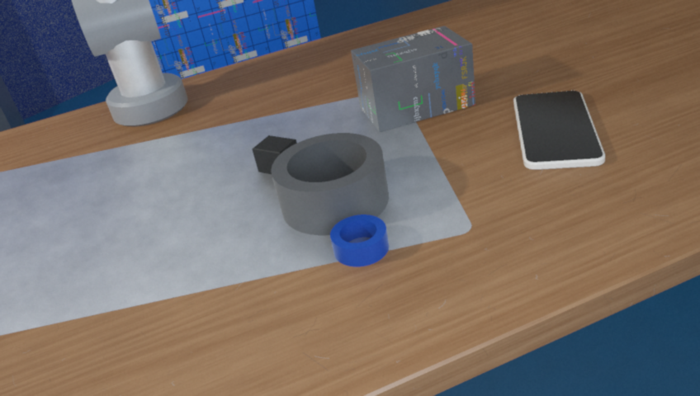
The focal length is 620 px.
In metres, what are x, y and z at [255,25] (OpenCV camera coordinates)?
(-0.270, -0.492, 1.774)

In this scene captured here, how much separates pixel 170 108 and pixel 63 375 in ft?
1.481

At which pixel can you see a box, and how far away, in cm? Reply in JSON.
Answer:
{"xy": [414, 77], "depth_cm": 69.1}

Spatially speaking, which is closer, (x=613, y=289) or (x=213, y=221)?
(x=613, y=289)

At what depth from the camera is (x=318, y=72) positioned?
0.898 meters

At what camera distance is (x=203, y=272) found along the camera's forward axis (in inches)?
21.59

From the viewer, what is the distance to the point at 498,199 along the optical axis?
0.569 meters

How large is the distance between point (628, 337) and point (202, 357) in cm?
116.7

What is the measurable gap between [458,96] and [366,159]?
202 millimetres

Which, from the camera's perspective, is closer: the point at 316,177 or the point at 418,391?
the point at 418,391

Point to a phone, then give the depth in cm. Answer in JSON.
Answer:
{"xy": [556, 131], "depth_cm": 63.6}

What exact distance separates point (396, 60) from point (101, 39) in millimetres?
378

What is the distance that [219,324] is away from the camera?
0.490m

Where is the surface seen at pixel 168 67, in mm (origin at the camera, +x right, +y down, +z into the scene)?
(-507, -366, 1738)

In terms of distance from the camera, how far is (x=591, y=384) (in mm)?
1279

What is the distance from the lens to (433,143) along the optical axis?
2.206 ft

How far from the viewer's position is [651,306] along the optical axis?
1.425m

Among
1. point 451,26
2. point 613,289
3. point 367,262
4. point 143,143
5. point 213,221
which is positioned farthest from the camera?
point 451,26

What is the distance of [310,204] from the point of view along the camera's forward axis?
0.548m
